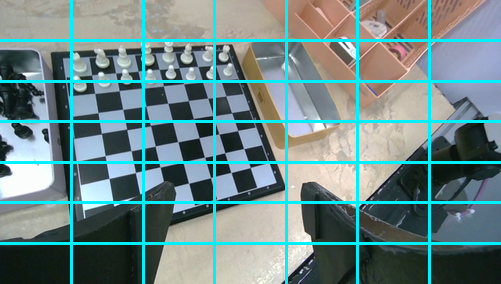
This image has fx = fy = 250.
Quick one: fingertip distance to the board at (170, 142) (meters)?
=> 0.245
